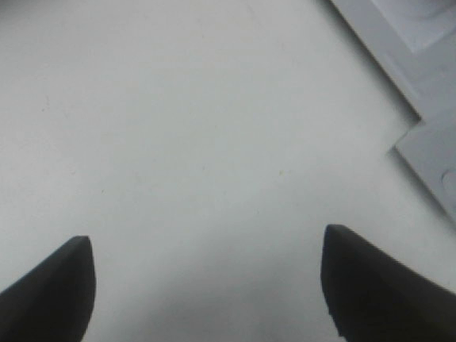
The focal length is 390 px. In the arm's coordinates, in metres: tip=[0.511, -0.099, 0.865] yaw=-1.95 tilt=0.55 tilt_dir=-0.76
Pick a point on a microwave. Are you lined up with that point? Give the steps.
Microwave: pixel (392, 34)
Spot straight below the gripper: (150, 234)
Gap right in the picture ~ 0.135 m
Gap up in the picture ~ 0.120 m
Picture right, in the arm's axes = (cos(yaw), sin(yaw)) = (cos(-1.95), sin(-1.95)) = (-0.370, -0.929)
Picture up, in the arm's axes = (-sin(yaw), cos(yaw)) = (0.929, -0.370)
Move = gap right * picture right + gap up * picture up = 0.135 * (-0.370, -0.929) + 0.120 * (0.929, -0.370) = (0.062, -0.170) m
Target = tip + move = (0.511, -0.099) + (0.062, -0.170) = (0.573, -0.269) m
Length of the move = sqrt(0.062**2 + (-0.170)**2) = 0.181 m
Lined up (within 0.02 m)? 0.181 >= 0.02, so no
